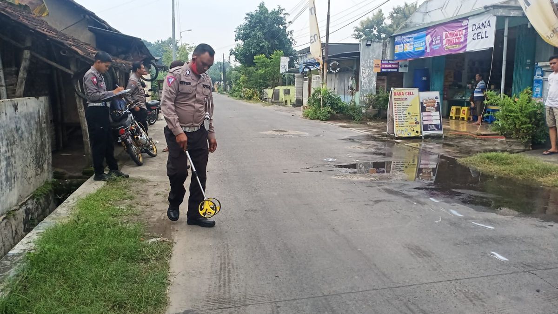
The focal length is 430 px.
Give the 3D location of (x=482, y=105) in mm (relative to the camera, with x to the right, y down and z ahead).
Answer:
(6849, -1718, 14523)

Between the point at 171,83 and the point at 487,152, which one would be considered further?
the point at 487,152

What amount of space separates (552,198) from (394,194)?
2.06 m

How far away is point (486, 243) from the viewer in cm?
417

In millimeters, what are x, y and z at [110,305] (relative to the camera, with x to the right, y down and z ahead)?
(-1144, 1010, 2943)

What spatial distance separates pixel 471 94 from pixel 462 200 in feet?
36.6

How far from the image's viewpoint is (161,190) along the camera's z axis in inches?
242

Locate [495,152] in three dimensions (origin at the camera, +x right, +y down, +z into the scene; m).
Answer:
(4.40, -0.09, 8.79)

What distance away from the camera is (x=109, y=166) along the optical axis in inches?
266

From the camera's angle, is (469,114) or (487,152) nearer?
(487,152)

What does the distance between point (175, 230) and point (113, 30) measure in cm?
986

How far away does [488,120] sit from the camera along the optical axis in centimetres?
1454

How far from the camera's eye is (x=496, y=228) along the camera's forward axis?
4.59 m

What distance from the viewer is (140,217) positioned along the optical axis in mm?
4895

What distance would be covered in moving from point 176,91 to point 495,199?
4.33 metres

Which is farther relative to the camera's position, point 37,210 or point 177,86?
point 37,210

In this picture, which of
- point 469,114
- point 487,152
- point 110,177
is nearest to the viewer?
point 110,177

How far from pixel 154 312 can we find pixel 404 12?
136 ft

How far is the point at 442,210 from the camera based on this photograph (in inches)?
207

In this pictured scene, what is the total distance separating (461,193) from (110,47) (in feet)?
33.4

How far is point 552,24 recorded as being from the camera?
8742mm

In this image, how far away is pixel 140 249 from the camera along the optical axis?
3834mm

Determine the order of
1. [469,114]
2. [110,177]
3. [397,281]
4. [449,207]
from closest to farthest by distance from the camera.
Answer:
1. [397,281]
2. [449,207]
3. [110,177]
4. [469,114]
